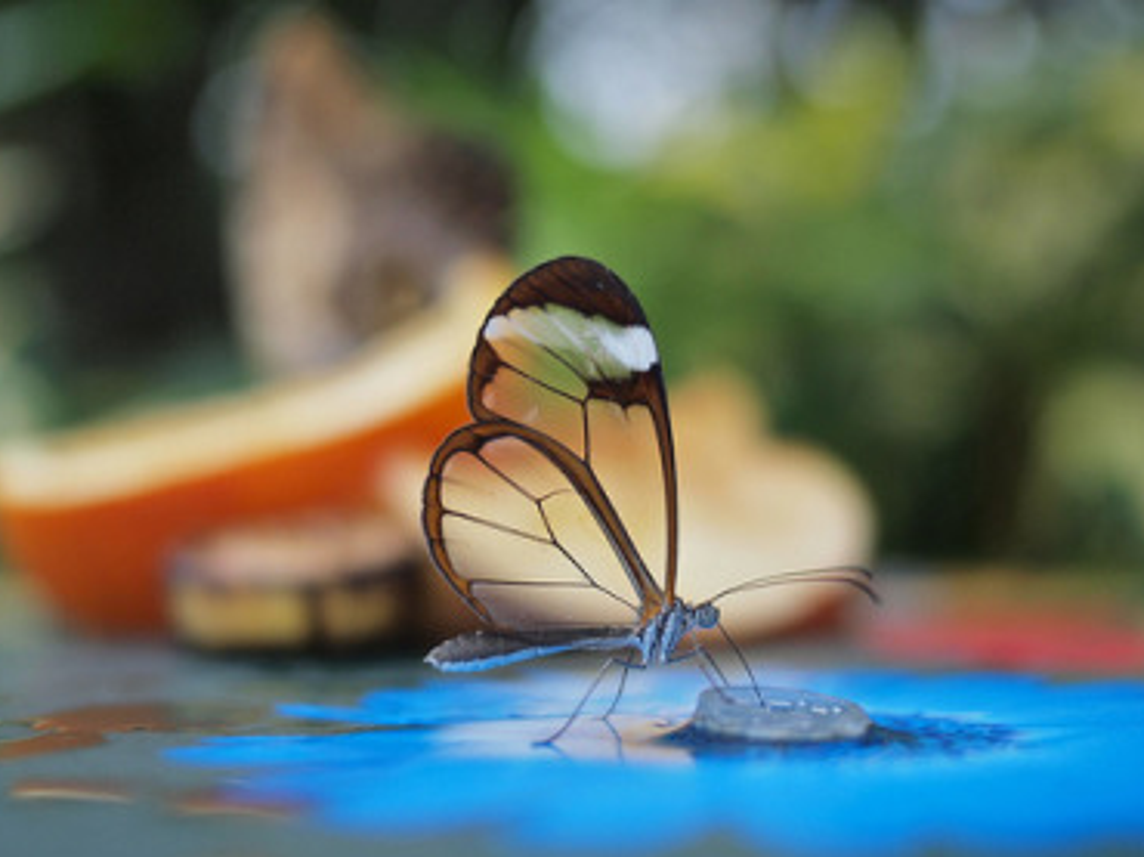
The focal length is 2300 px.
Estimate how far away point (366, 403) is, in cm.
24.5
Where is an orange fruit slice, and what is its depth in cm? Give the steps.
Position in the image: (224, 465)
Endpoints: (13, 558), (508, 279)
Apparent size = sqrt((508 - 13)^2 + (558 - 279)^2) = 568 px
True size ≈ 6.2 cm
Depth = focal length * true size / apparent size = 2300 * 6.2 / 568 = 25.1 cm
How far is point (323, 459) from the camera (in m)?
0.24
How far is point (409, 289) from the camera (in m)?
0.29
